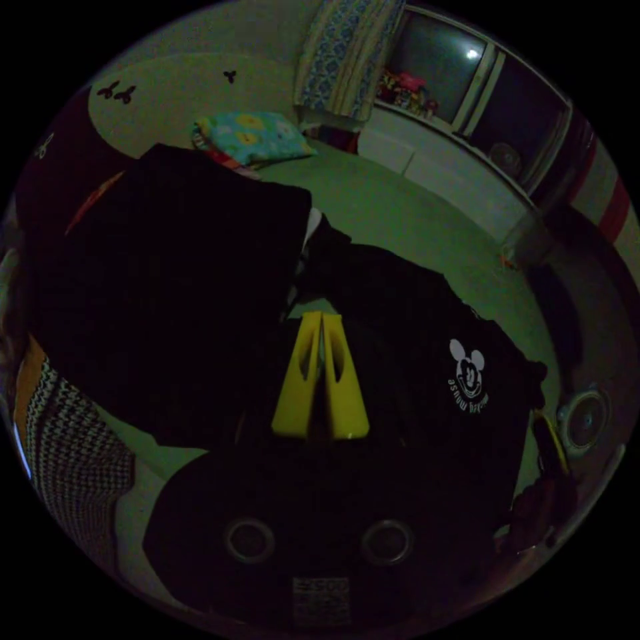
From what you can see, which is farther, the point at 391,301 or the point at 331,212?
the point at 331,212

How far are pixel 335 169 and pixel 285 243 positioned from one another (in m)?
0.968

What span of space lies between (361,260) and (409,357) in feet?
0.820

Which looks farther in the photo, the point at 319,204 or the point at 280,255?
the point at 319,204

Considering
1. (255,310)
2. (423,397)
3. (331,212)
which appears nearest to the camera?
(255,310)

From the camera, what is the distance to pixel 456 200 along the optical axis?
3.650ft

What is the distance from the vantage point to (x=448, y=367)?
0.375 meters

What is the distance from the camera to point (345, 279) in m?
0.395

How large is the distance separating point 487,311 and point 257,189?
78.5 cm

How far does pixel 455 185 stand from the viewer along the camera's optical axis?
102.9 centimetres

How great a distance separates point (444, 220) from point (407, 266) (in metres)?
0.741

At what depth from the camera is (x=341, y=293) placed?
0.385 m

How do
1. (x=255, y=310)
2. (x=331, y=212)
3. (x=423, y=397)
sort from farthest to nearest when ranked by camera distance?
(x=331, y=212) → (x=423, y=397) → (x=255, y=310)

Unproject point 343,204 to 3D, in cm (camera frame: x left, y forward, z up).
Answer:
(-8.0, 61.5, 45.6)

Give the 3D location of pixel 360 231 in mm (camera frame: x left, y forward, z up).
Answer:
(-119, 539, 298)

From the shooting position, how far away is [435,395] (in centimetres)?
33.9

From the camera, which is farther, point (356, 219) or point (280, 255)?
point (356, 219)

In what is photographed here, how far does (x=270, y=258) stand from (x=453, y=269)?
25.90 inches

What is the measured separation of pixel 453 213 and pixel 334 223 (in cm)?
112.0

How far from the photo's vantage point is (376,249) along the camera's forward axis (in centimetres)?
46.7

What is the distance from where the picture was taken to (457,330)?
0.428 meters

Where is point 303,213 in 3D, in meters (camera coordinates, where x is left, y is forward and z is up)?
(0.036, 0.308, 0.207)

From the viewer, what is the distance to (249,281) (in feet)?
0.738
